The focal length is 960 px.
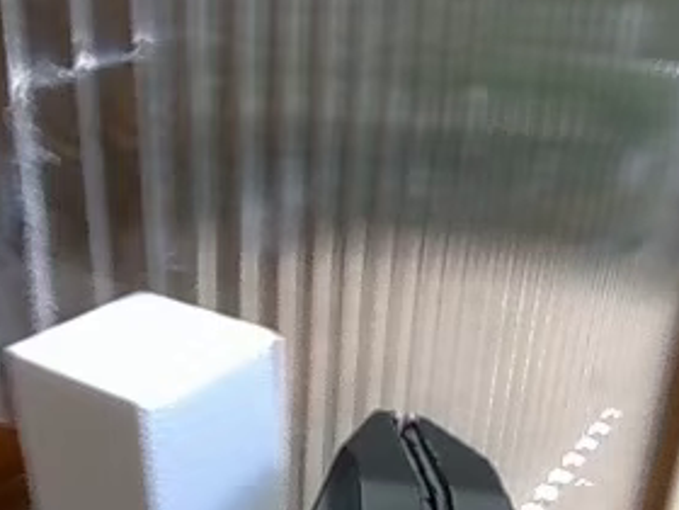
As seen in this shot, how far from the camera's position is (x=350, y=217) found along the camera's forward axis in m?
0.122

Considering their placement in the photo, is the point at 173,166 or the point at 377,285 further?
the point at 377,285

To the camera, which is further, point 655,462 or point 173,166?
point 655,462

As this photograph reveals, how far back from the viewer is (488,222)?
148 millimetres

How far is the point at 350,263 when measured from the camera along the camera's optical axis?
0.124 metres

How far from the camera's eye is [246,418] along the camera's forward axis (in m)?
0.083

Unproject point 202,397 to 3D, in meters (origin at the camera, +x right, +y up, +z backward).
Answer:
(-0.011, -0.012, -0.079)

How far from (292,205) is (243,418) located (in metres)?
0.034

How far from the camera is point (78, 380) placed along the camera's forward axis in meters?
0.078

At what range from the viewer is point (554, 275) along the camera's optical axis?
0.579ft

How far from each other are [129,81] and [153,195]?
1.1 cm

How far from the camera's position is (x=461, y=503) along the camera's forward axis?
0.084 m

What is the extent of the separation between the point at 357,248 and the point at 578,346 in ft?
0.294

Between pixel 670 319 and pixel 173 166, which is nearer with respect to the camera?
pixel 173 166

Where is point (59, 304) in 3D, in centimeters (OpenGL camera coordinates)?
(-2.8, -0.5, -9.4)

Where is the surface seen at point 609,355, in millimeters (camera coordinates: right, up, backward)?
(62, -23, -219)

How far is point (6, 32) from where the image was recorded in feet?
0.276

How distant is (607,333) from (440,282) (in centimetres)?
8.5

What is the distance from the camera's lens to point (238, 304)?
0.115m

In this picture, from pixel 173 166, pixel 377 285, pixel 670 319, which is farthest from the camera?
pixel 670 319

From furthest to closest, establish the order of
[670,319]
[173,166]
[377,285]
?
[670,319] > [377,285] > [173,166]
